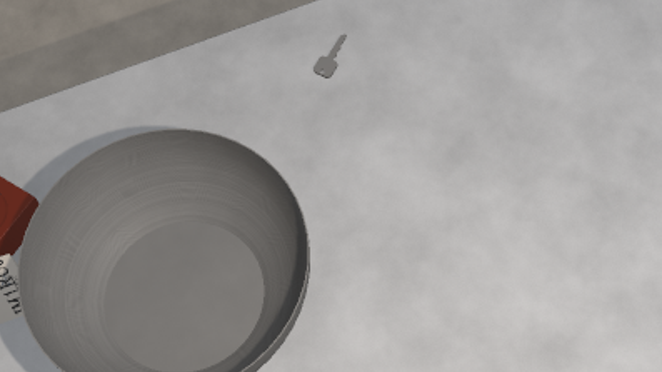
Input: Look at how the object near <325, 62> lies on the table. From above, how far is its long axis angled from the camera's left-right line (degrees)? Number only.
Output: 61
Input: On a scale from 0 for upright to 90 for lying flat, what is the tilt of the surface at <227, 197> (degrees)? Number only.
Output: 41
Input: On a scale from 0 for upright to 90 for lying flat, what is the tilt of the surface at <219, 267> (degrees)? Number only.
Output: 90
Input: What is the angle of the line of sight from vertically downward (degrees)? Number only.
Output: 25
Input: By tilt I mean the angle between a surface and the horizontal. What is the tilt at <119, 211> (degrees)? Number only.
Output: 50
